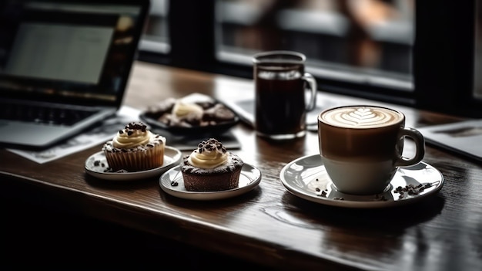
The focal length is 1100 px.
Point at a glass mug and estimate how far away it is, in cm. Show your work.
Position in the image: (282, 94)
Edges: (280, 51), (282, 139)
Apparent size = sqrt((282 - 280)^2 + (139 - 51)^2) = 88 px
Real size: about 10.9 cm
Depth = focal length * real size / apparent size = 1100 * 10.9 / 88 = 136.2 cm
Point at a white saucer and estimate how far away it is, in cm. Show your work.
Position in the image: (326, 193)
Edges: (281, 181), (441, 187)
Apparent size = sqrt((441 - 281)^2 + (187 - 181)^2) = 160 px
Real size: about 17.0 cm
Depth = focal length * real size / apparent size = 1100 * 17.0 / 160 = 116.9 cm
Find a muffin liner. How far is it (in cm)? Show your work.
Position in the image: (135, 158)
Edges: (107, 161), (163, 156)
Apparent size = sqrt((163 - 107)^2 + (161 - 156)^2) = 56 px
Real size: about 6.3 cm
Depth = focal length * real size / apparent size = 1100 * 6.3 / 56 = 123.8 cm
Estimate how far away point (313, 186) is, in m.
1.167
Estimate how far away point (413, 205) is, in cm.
112.0
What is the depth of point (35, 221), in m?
1.584
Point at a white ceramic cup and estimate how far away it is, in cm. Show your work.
Position in the image: (365, 147)
Edges: (319, 145), (424, 149)
Apparent size = sqrt((424 - 319)^2 + (149 - 145)^2) = 105 px
Real size: about 10.7 cm
Depth = focal length * real size / apparent size = 1100 * 10.7 / 105 = 112.1 cm
